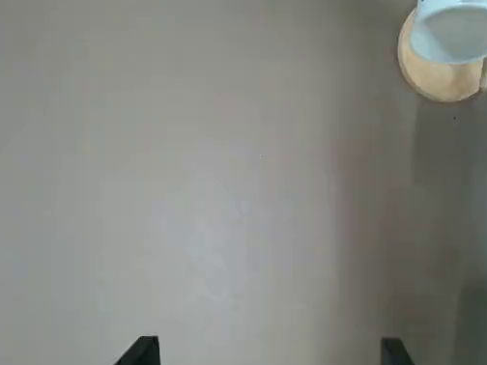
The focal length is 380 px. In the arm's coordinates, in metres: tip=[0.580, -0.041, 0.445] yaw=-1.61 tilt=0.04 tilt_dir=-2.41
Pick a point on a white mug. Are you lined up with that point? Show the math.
White mug: pixel (461, 25)
Spot straight below the gripper: (284, 210)
Gap right in the picture ≈ 0.179 m
Gap up in the picture ≈ 0.207 m
Picture right, in the arm's axes = (cos(yaw), sin(yaw)) = (cos(-1.61), sin(-1.61)) = (-0.039, -0.999)
Picture up, in the arm's axes = (-sin(yaw), cos(yaw)) = (0.999, -0.039)
Move = gap right × picture right + gap up × picture up = 0.179 × (-0.039, -0.999) + 0.207 × (0.999, -0.039) = (0.200, -0.187) m
Target = tip + move = (0.580, -0.041) + (0.200, -0.187) = (0.780, -0.228) m
Distance to move = √(0.200² + (-0.187)²) = 0.274 m
Lined up (within 0.02 m)? 0.274 ≥ 0.02, so no
